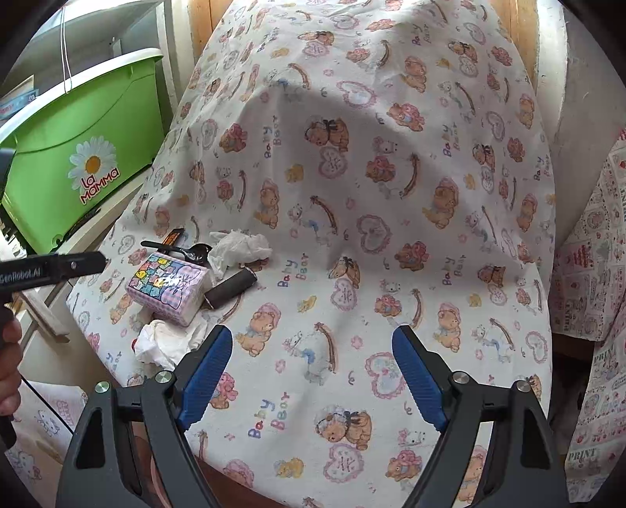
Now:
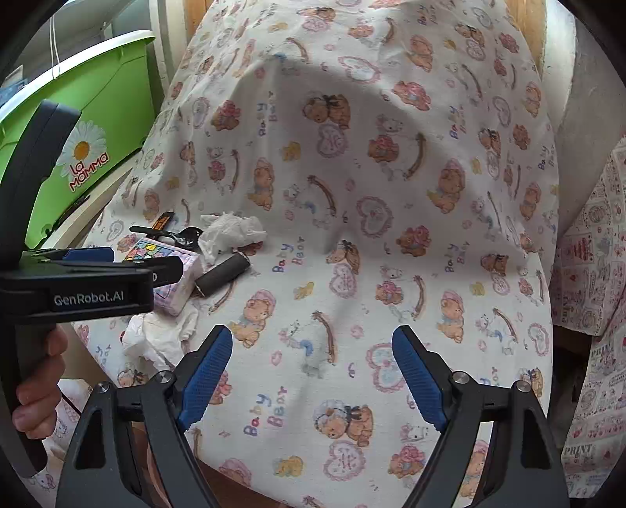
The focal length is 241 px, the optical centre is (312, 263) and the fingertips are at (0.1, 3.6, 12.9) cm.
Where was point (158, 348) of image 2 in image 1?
[168, 355]
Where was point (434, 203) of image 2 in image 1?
[430, 220]
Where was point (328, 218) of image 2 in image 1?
[330, 235]
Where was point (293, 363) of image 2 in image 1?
[296, 370]
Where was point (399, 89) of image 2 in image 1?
[394, 112]
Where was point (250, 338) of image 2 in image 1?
[256, 348]
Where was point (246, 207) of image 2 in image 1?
[253, 225]
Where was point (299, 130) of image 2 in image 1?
[302, 153]
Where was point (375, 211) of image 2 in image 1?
[374, 228]
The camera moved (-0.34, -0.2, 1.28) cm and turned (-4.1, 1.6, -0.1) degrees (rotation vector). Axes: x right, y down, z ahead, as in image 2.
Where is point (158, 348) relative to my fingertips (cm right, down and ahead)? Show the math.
In image 1: (168, 355)
Lens distortion: significant, but it mostly cancels in the depth
Corrected for the turn = (168, 355) rotated by (4.1, -1.6, 0.1) degrees = (162, 337)
Disparity in y = 337 − 348 = -11 px
Pixels from centre = 337 − 263 = 74 px
Depth = (focal length × move down − pixels from centre × move ahead) / disparity = (241 × (-0.2) − 74 × 1.28) / (-11) = (-48.2 − 94.72) / (-11) = -142.92 / (-11) = 13.0 cm
Right of the camera ≈ -10.3 cm
Down from the camera ≈ 5.7 cm
From the fingertips = (right, down, depth) − fingertips = (-10.3, 5.7, 13.0) − (0.1, 3.6, 12.9) = (-10.4, 2.1, 0.1) cm
If I closed now, would that point be between the fingertips? no
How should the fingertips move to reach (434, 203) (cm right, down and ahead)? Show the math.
In image 1: (430, 220)
Lens distortion: too large to triangulate
Estimated depth ≈ 17.6 cm
Right of the camera ≈ 10.0 cm
Down from the camera ≈ -4.9 cm
From the fingertips = (right, down, depth) − fingertips = (10.0, -4.9, 17.6) − (0.1, 3.6, 12.9) = (9.9, -8.5, 4.7) cm
If I closed now, would that point be between the fingertips? no
